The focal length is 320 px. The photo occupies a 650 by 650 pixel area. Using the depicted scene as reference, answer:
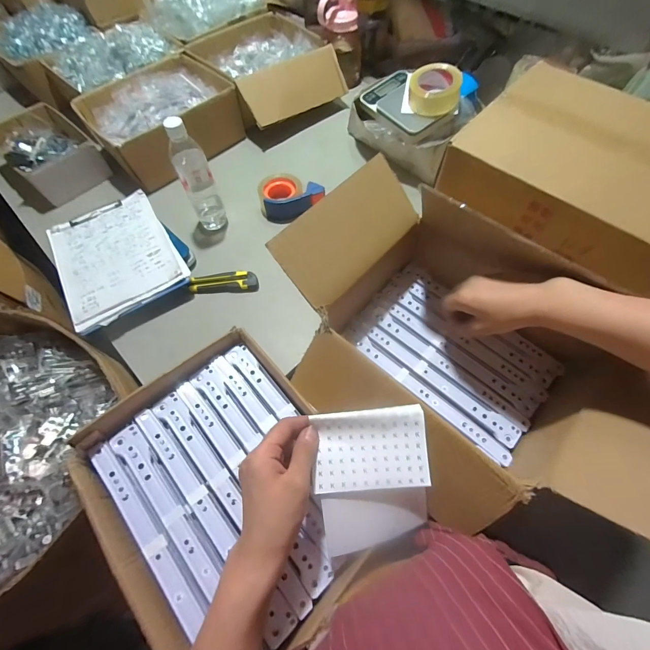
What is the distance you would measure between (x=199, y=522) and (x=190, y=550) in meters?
0.03

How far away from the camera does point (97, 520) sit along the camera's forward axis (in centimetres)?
34.0

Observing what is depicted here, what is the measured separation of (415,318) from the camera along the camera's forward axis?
54.6 cm

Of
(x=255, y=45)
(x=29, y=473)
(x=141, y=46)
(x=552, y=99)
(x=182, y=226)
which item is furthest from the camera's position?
(x=255, y=45)

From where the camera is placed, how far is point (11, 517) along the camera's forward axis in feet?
1.53

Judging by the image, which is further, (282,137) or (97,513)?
(282,137)

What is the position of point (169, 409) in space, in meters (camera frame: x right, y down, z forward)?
(-0.206, 0.112, 0.427)

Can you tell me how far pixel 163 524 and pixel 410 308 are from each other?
1.501 feet

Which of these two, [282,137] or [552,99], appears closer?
[552,99]

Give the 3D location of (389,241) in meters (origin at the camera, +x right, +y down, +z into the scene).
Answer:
(0.097, -0.126, 0.485)

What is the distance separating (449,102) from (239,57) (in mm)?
672

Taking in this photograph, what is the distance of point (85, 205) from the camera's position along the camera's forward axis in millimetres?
811

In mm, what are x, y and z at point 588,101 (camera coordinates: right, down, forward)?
(350, -297, 428)

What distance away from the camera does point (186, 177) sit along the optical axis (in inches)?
24.34

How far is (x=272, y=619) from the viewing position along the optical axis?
1.119 ft

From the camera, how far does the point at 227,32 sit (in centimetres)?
97.2

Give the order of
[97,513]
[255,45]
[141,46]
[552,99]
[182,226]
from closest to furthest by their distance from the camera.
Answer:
[97,513] < [552,99] < [182,226] < [141,46] < [255,45]

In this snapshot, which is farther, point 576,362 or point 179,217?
point 179,217

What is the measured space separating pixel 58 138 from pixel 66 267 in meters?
0.38

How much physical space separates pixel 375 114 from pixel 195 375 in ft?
2.47

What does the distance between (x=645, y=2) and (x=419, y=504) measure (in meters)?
0.85

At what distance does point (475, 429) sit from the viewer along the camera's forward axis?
463mm

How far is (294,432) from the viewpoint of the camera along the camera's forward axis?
339 mm
